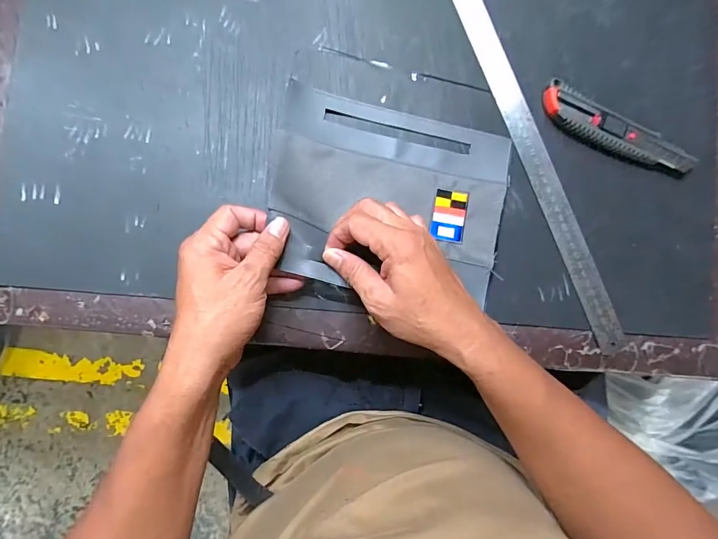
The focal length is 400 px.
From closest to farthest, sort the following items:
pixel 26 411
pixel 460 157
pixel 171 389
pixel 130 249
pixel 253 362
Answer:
pixel 171 389, pixel 130 249, pixel 460 157, pixel 253 362, pixel 26 411

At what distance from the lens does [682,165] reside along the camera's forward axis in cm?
40.3

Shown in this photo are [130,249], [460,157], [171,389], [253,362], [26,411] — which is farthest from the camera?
[26,411]

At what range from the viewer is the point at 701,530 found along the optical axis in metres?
0.275

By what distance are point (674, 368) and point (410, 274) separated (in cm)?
31.4

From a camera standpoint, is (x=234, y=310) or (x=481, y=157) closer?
(x=234, y=310)

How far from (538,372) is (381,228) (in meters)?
0.158

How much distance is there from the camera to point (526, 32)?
413 millimetres

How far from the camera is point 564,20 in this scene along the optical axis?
416mm

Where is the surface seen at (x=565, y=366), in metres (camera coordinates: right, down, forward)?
(0.202, 0.095, 0.388)

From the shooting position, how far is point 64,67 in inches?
13.81

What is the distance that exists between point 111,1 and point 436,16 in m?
0.302

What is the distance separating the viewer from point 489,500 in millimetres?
284

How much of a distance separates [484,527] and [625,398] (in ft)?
3.304

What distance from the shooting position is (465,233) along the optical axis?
38.0 centimetres

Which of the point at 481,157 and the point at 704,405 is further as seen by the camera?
the point at 704,405

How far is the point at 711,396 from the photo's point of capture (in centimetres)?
103.4

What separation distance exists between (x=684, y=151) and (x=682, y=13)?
15.8cm

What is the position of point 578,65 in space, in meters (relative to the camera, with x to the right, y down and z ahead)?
(0.221, -0.205, 0.414)

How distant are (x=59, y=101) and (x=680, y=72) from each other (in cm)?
61.4

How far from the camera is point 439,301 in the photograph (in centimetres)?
28.8

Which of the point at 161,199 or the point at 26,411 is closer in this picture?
the point at 161,199

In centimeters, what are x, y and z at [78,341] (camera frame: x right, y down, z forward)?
(-76.6, 19.6, 106.0)
